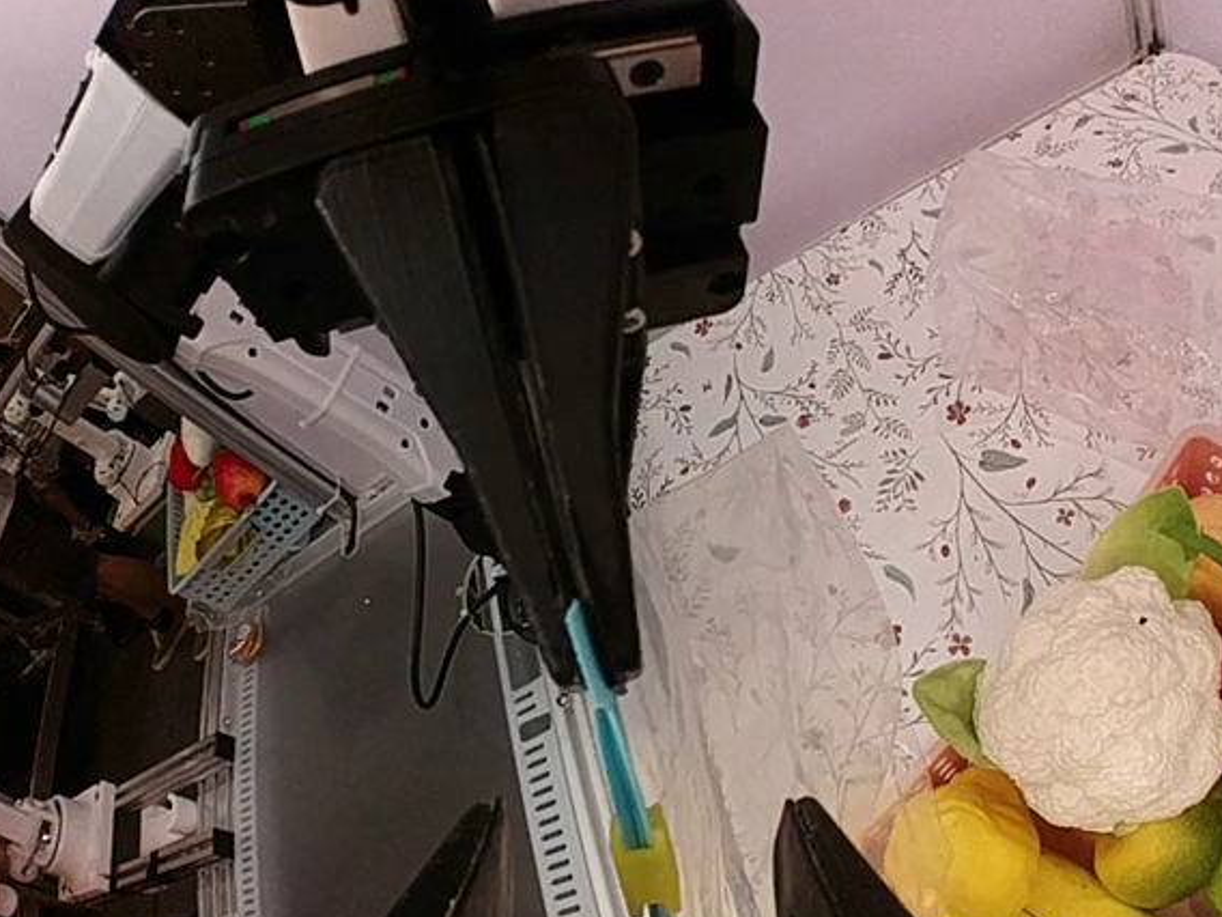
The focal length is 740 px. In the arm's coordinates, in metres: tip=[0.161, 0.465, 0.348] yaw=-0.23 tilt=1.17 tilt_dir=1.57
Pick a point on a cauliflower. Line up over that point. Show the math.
Cauliflower: at (1104, 717)
Spot straight below the gripper: (641, 832)
Offset right in the picture ≈ 0.087 m
Offset up in the picture ≈ 0.041 m
Picture right, in the arm's axes = (cos(yaw), sin(yaw)) = (cos(-0.23), sin(-0.23)) = (0.974, -0.228)
Picture up, in the arm's axes = (-sin(yaw), cos(yaw)) = (0.228, 0.974)
Move = offset right × picture right + offset up × picture up = 0.087 × (0.974, -0.228) + 0.041 × (0.228, 0.974) = (0.094, 0.020) m
New position = tip + move = (0.161, 0.465) + (0.094, 0.020) = (0.255, 0.485) m
Length of the move = √(0.094² + 0.020²) = 0.096 m
Lined up before the move (within 0.02 m)? 0.096 ≥ 0.02, so no
